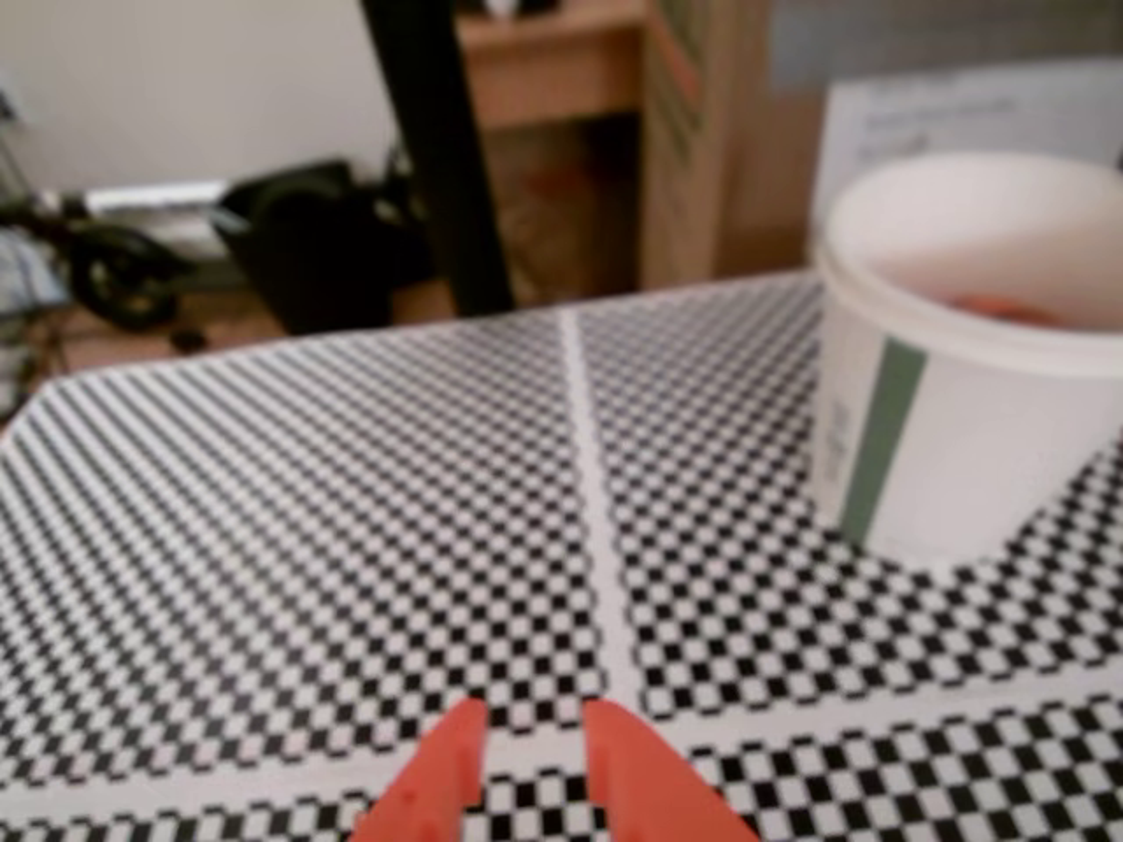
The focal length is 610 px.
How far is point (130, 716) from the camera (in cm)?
17.9
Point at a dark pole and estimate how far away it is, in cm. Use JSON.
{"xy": [437, 158], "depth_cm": 26.8}
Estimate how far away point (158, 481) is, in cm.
23.8
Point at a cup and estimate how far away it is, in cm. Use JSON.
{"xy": [964, 423], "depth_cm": 15.2}
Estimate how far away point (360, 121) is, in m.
1.594
